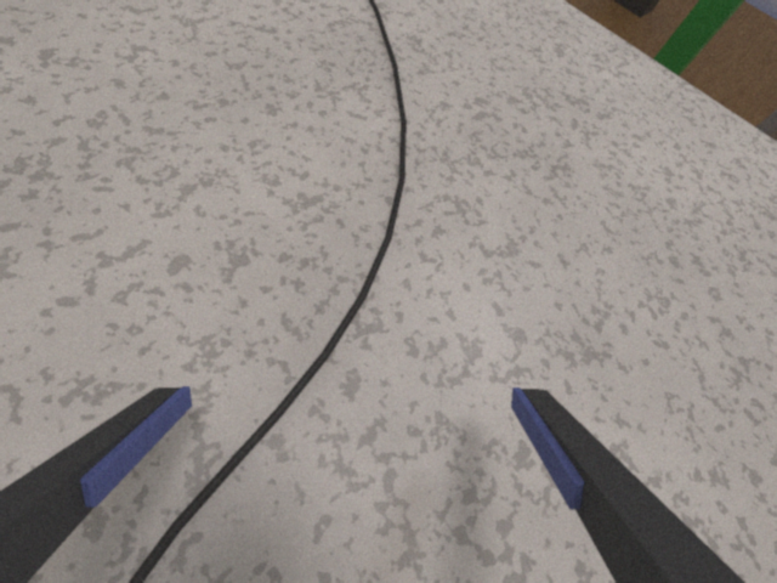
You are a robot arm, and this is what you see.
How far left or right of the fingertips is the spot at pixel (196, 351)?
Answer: 5.3 centimeters to the left to line up with the spot at pixel (196, 351).
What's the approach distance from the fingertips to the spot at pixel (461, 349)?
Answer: Approximately 4.6 centimeters.
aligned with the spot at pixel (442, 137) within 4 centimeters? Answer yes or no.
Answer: no
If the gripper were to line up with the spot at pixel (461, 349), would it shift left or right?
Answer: Right for the spot at pixel (461, 349).
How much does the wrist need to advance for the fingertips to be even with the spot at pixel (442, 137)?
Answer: 12.5 centimeters forward.
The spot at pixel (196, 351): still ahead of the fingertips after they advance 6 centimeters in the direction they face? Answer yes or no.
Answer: no
